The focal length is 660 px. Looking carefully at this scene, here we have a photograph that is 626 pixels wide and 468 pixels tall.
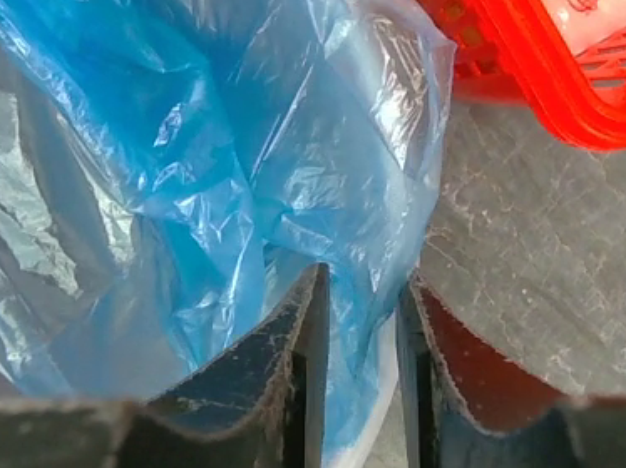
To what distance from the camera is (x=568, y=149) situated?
1.413 ft

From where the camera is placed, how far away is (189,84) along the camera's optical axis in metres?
0.205

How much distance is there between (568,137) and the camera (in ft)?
0.647

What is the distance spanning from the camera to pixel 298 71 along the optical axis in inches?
7.19

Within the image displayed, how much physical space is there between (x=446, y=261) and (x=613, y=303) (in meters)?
0.123

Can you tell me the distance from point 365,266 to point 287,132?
1.90 inches

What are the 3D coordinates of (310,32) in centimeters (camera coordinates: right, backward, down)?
(0.0, -17.2, -5.4)

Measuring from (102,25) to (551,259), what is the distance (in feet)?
1.103

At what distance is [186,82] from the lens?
205 mm

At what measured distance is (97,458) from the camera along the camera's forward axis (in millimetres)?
34

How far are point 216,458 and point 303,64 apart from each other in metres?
0.148

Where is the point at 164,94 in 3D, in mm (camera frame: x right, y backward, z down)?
(-45, -205, -43)

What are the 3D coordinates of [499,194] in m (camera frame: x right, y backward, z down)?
(0.126, -0.433, -0.027)

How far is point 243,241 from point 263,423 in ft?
0.440

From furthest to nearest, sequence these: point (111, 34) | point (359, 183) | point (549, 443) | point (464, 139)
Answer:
1. point (464, 139)
2. point (111, 34)
3. point (359, 183)
4. point (549, 443)

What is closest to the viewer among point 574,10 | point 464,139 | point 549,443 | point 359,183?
point 549,443

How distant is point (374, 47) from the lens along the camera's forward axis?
0.550ft

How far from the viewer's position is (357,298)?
17.1cm

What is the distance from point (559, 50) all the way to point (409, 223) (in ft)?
0.238

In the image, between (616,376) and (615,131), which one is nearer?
(615,131)

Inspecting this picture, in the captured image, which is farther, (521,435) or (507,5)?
(507,5)

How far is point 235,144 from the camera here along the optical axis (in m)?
0.204

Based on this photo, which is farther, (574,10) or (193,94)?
(574,10)
